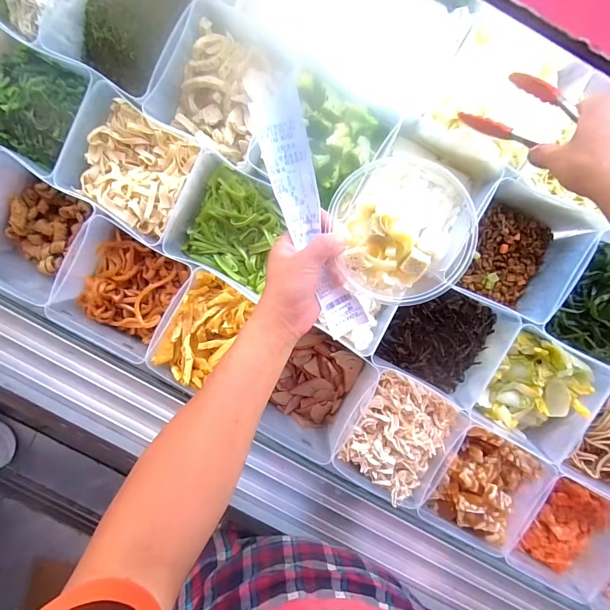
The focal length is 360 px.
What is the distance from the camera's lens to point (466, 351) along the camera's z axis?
2.039 feet

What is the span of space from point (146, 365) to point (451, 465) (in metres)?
0.528

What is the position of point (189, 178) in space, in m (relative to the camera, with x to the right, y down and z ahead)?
(-0.177, -0.195, 0.555)

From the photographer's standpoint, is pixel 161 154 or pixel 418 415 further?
pixel 418 415

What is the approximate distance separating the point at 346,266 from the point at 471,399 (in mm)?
355

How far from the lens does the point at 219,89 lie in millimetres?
560

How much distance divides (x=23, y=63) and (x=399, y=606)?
2.708ft

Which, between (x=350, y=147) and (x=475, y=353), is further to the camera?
(x=475, y=353)

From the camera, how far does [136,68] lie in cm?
52.0

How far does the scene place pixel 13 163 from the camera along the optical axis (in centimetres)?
53.2

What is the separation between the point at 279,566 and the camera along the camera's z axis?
0.379 metres

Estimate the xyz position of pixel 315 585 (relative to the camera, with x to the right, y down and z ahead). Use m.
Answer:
(0.010, 0.280, 0.359)

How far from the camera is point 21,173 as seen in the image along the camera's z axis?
21.78 inches

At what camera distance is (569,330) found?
606 mm

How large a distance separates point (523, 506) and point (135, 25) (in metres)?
0.973

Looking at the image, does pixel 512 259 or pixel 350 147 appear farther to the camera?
pixel 512 259

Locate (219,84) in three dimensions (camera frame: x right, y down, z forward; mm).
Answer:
(-133, -342, 557)

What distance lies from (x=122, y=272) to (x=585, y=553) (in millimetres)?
975

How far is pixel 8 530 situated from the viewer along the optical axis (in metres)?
1.181

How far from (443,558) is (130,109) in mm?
802

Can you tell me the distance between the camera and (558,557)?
672 mm
